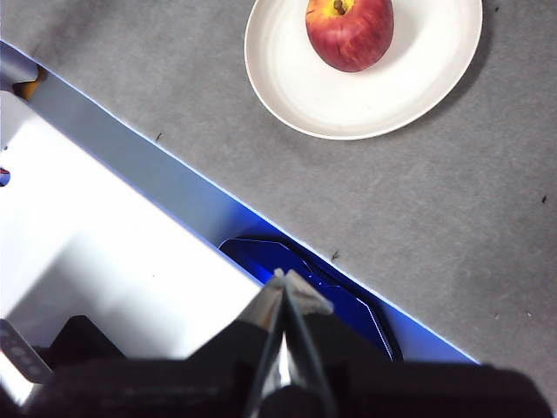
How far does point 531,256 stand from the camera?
0.957 feet

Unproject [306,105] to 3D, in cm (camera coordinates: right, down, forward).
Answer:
(2.0, -9.4, 36.1)

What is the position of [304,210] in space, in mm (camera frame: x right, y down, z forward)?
(17, 2, 347)

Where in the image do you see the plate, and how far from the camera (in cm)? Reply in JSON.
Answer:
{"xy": [287, 70], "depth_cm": 37.3}

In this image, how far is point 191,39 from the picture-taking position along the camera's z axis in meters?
0.415

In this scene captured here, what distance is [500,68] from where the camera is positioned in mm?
322

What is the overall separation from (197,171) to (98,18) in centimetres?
23.8

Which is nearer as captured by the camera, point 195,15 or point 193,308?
point 193,308

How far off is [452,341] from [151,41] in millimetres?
413

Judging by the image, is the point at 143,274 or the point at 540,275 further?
the point at 143,274

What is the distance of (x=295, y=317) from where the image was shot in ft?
0.331

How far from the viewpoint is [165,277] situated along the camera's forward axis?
1.226ft

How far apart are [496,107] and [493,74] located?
0.029m

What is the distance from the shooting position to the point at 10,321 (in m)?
0.415

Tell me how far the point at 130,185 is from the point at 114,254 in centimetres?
7.2

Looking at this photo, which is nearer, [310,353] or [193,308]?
[310,353]

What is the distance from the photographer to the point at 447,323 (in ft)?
0.982

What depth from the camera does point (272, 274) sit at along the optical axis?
949 millimetres
